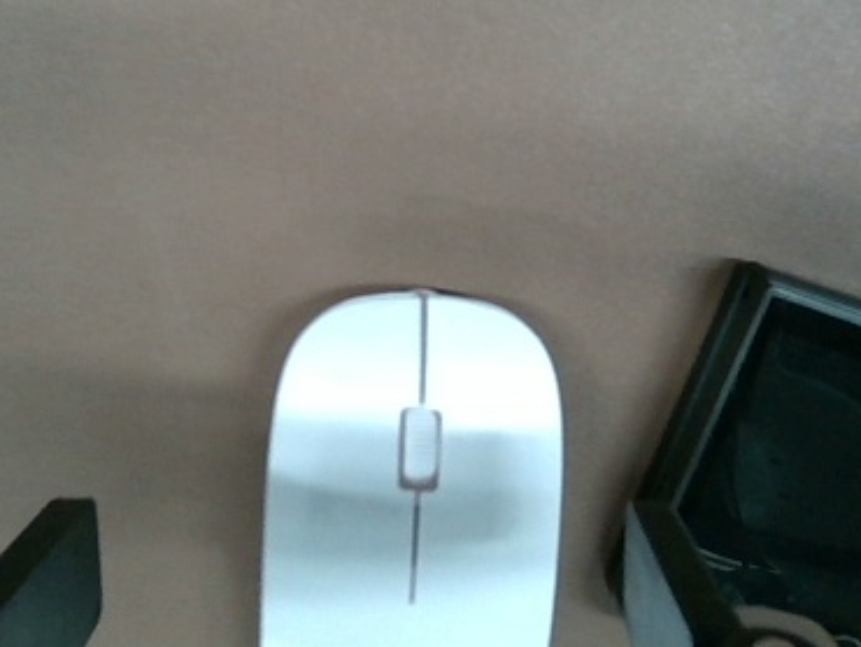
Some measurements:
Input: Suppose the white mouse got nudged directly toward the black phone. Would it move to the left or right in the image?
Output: right
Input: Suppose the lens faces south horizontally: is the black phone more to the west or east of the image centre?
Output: west
